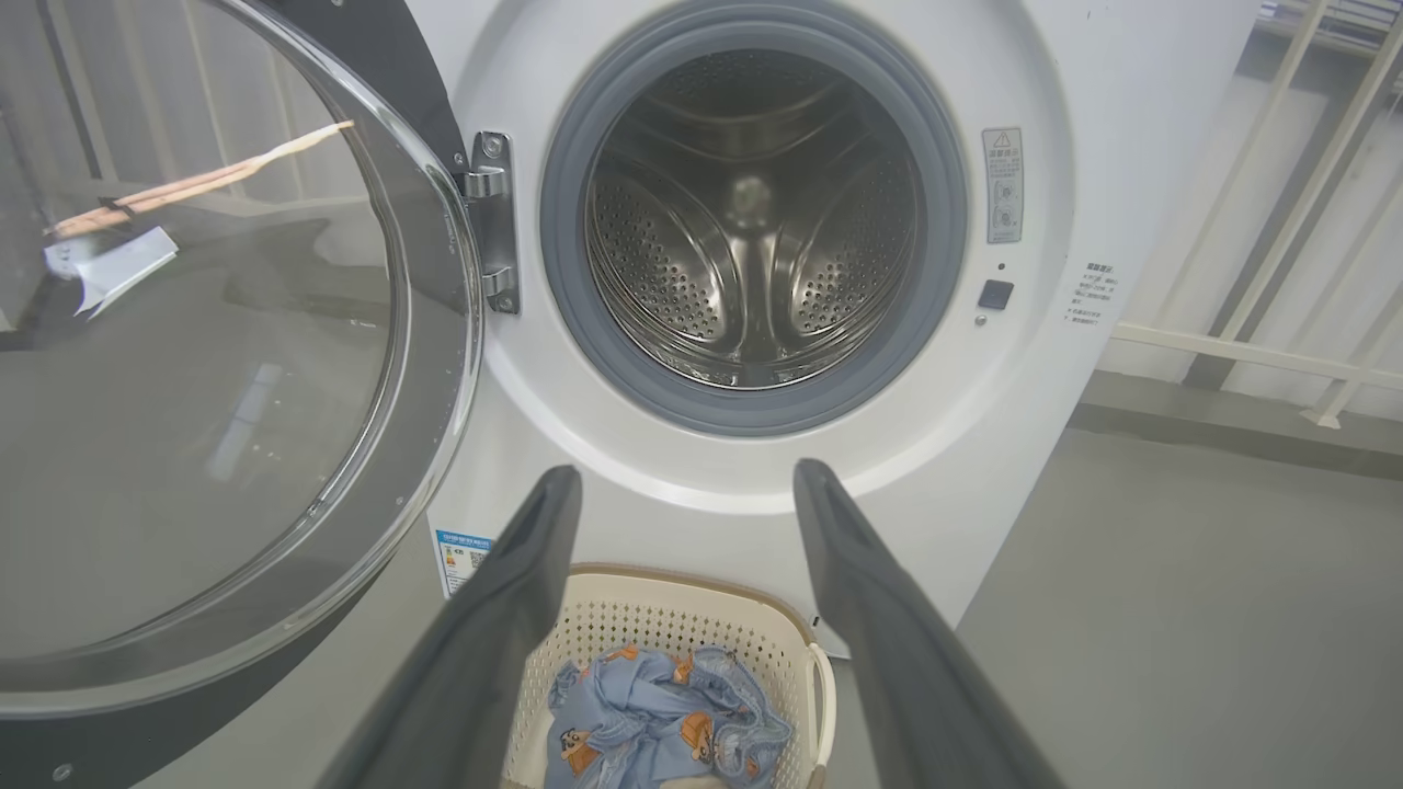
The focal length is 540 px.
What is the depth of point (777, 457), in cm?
50.2
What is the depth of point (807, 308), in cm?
47.4
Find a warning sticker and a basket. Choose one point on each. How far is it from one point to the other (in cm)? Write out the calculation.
Warning sticker: pixel (1001, 138), depth ≈ 36.1 cm
Basket: pixel (650, 609), depth ≈ 55.4 cm
Offset in the image plane ≈ 47.1 cm
Depth offset = 55.4 − 36.1 = 19.3 cm
Total distance = √(offset in the image plane² + depth offset²) = √(47.1² + 19.3²) = 50.9 cm
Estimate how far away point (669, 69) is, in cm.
35.4
